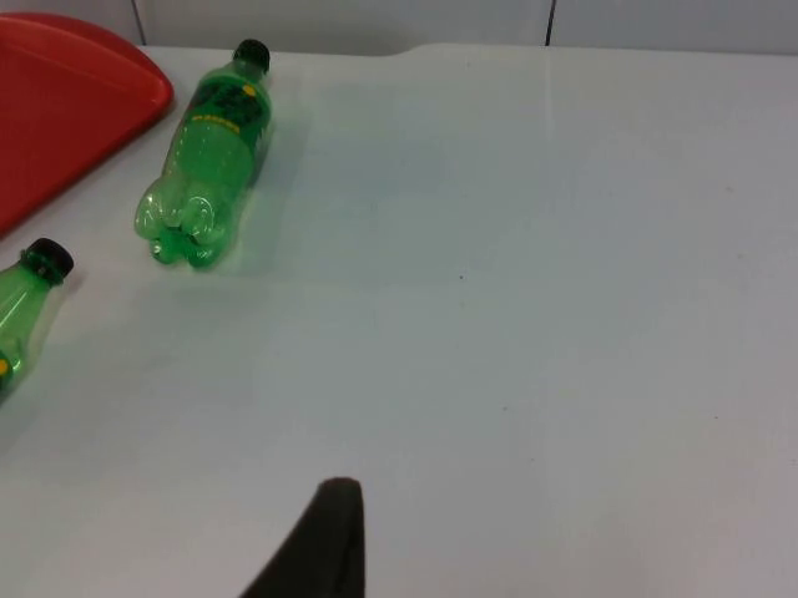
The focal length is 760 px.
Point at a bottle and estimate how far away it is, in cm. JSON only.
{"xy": [190, 211], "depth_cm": 50.6}
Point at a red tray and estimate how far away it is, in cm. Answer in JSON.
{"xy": [81, 92], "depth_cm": 66.8}
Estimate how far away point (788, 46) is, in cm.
70.4
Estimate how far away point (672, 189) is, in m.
0.586
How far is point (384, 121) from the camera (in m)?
0.648
